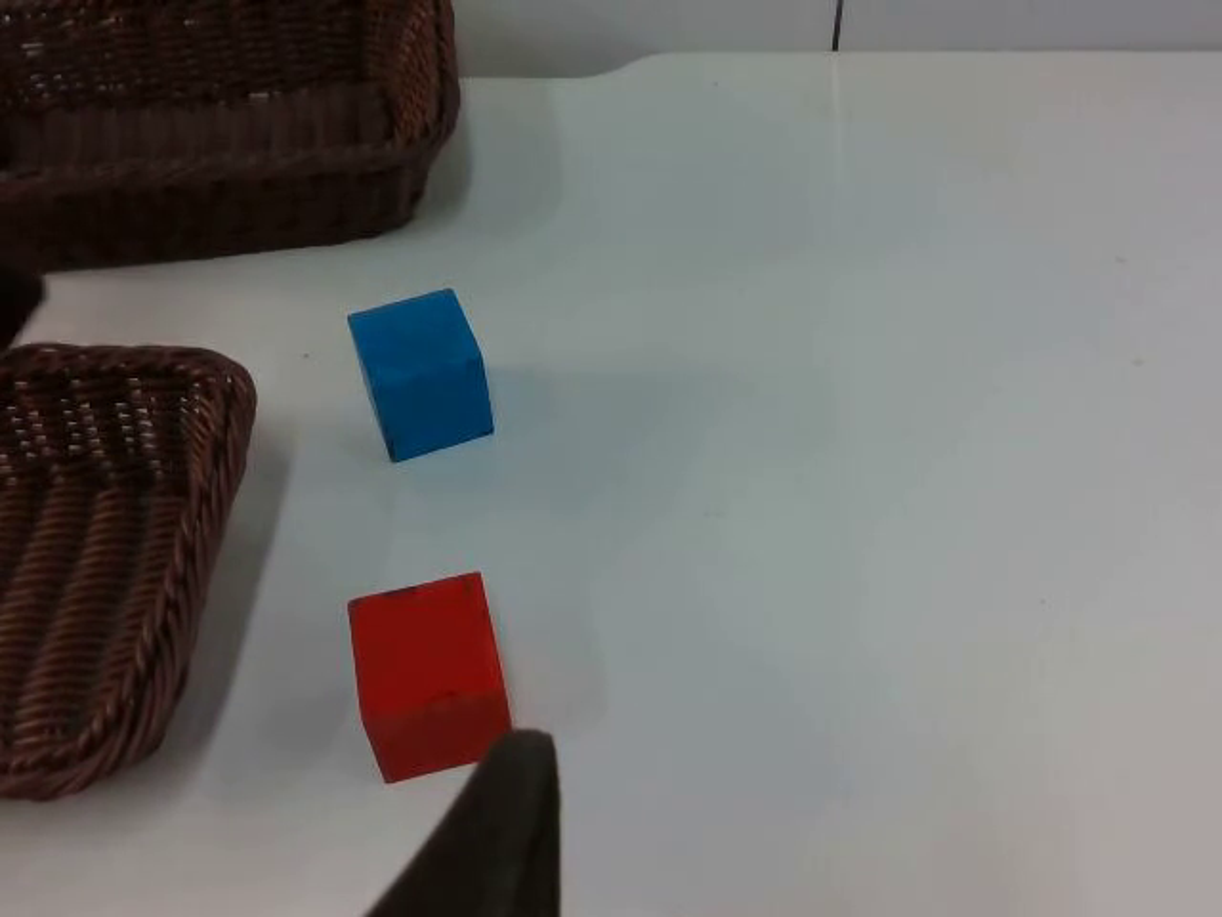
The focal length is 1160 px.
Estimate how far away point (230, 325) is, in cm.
58.0
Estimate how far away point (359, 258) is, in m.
0.610
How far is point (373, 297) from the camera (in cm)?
59.0
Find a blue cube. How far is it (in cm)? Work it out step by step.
Position in the image: (422, 363)
Endpoints: (403, 301), (446, 446)
Size in pixels = sqrt((446 - 403)**2 + (446 - 301)**2) = 151 px
Physical size ~ 6.5 cm
Distance from the camera = focal length * physical size / size in pixels = 1160 * 6.5 / 151 = 49.9 cm
